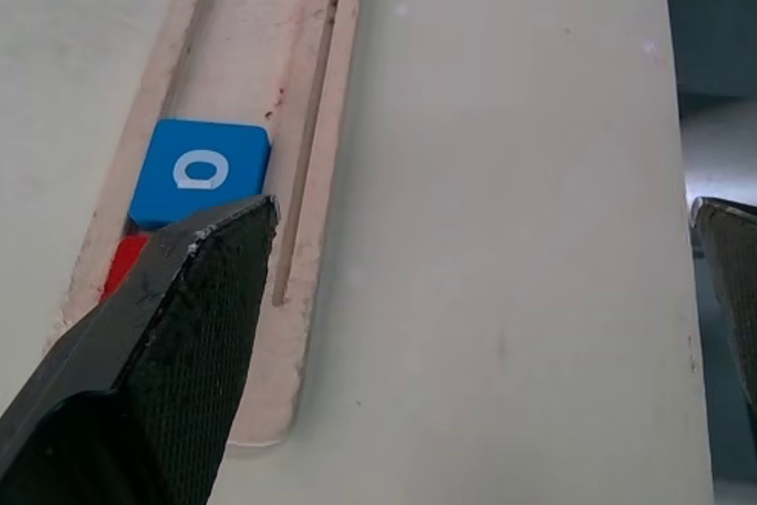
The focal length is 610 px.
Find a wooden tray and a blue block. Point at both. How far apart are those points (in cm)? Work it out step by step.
Wooden tray: at (257, 32), depth ~ 19.8 cm
Blue block: at (199, 162), depth ~ 16.6 cm
Gap in the image plane ~ 4.4 cm
Depth gap = 19.8 - 16.6 = 3.2 cm
Straight-line distance = sqrt(gap in the image plane**2 + depth gap**2) = sqrt(4.4**2 + 3.2**2) = 5.4 cm
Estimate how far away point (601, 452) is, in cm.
15.0
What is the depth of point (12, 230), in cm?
16.0
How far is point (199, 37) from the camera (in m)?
0.19
